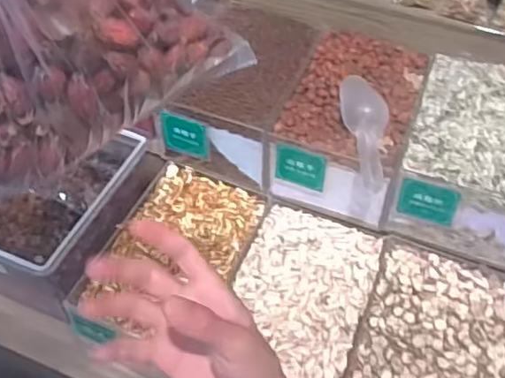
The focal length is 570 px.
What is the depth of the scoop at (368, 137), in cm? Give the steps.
Opposite edges: (345, 77), (380, 188)
Physical size ≈ 17.3 cm
Size in pixels = √((380 − 345)² + (188 − 77)²) = 116 px
Distance = focal length × physical size / size in pixels = 570 × 17.3 / 116 = 85.0 cm
